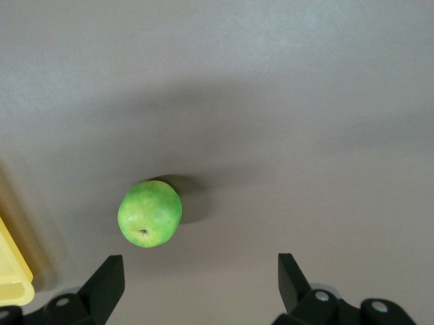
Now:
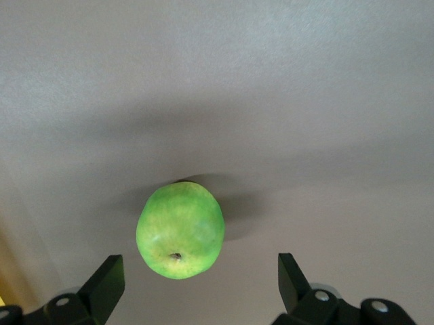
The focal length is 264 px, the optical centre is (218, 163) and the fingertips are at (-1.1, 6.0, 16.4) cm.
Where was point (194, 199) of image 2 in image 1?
[157, 193]
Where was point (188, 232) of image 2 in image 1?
[150, 216]
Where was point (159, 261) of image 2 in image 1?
[132, 234]
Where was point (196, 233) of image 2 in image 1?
[156, 217]
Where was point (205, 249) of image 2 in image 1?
[163, 227]
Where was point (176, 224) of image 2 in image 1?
[142, 210]
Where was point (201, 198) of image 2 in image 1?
[163, 192]
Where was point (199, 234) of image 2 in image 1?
[158, 217]
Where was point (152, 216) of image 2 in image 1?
[127, 204]
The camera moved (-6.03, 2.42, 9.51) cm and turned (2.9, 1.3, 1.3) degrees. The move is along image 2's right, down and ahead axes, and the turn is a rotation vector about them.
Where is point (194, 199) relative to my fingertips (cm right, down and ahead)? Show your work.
Same point in image 1: (157, 193)
Lens distortion: small
Without the rotation = (157, 193) rotated by (-2.9, -1.3, -1.3) degrees = (151, 208)
Disparity in x = 151 - 194 = -43 px
Pixels from centre = 151 - 218 = -67 px
Depth = (focal length * move right - pixels from centre * move ahead) / disparity = (264 * (-6.03) - (-67) * 9.51) / (-43) = (-1591.92 - (-637.17)) / (-43) = -954.75 / (-43) = 22.2 cm
Right of the camera = (x - centre x) * depth / focal length = (194 - 218) * 22.2 / 264 = -2.0 cm
Down from the camera = (y - centre y) * depth / focal length = (199 - 163) * 22.2 / 264 = 3.0 cm
From the fingertips = (right, down, depth) - fingertips = (-2.0, 3.0, 22.2) - (-1.1, 6.0, 16.4) = (-0.9, -3.0, 5.8) cm
Is that point where the fingertips would close? no
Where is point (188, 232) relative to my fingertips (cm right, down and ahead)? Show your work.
Same point in image 1: (150, 216)
Lens distortion: small
Without the rotation = (150, 216) rotated by (-2.9, -1.3, -1.3) degrees = (144, 232)
Disparity in x = 144 - 188 = -44 px
Pixels from centre = 144 - 218 = -74 px
Depth = (focal length * move right - pixels from centre * move ahead) / disparity = (264 * (-6.03) - (-74) * 9.51) / (-44) = (-1591.92 - (-703.74)) / (-44) = -888.18 / (-44) = 20.2 cm
Right of the camera = (x - centre x) * depth / focal length = (188 - 218) * 20.2 / 264 = -2.3 cm
Down from the camera = (y - centre y) * depth / focal length = (232 - 163) * 20.2 / 264 = 5.3 cm
From the fingertips = (right, down, depth) - fingertips = (-2.3, 5.3, 20.2) - (-1.1, 6.0, 16.4) = (-1.2, -0.7, 3.8) cm
Is that point where the fingertips would close? no
